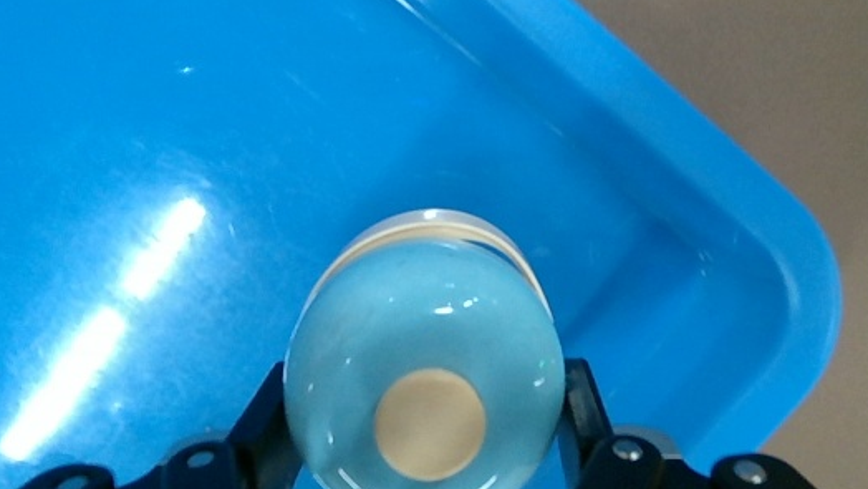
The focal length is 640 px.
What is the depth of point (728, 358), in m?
0.170
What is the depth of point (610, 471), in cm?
10.6
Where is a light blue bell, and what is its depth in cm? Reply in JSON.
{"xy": [424, 393], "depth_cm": 11.6}
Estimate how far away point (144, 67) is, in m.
0.173
